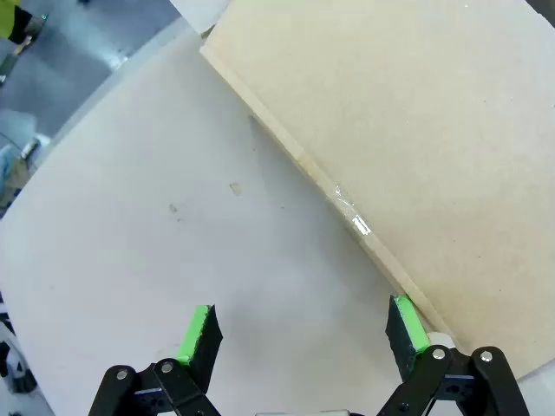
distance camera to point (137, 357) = 26.1 cm
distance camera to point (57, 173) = 30.9 cm
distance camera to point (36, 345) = 29.1 cm
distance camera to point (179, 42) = 29.5 cm
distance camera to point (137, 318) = 26.5 cm
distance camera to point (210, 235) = 26.0 cm
